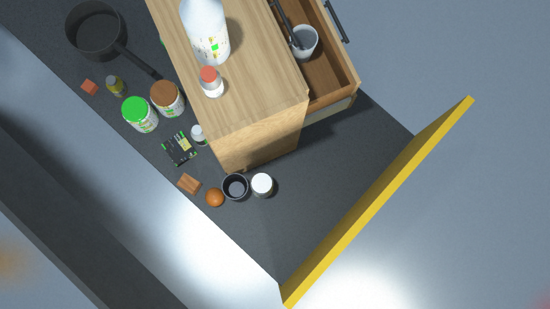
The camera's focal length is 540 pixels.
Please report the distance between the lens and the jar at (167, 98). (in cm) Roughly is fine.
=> 153
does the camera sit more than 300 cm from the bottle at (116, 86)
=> No
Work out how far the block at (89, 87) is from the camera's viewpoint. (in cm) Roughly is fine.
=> 164
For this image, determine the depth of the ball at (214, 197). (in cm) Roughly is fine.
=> 157
